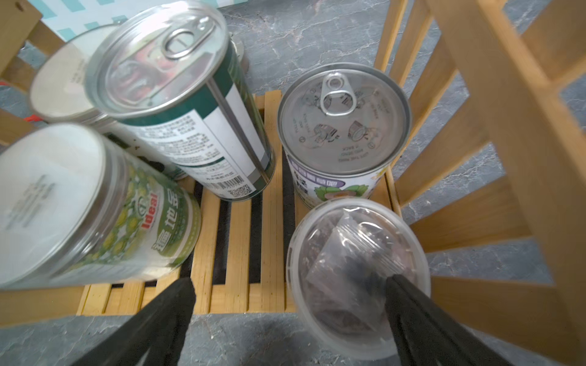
the white-and-green labelled can located at column 165, row 81 distance (gripper tips): 0.113 m
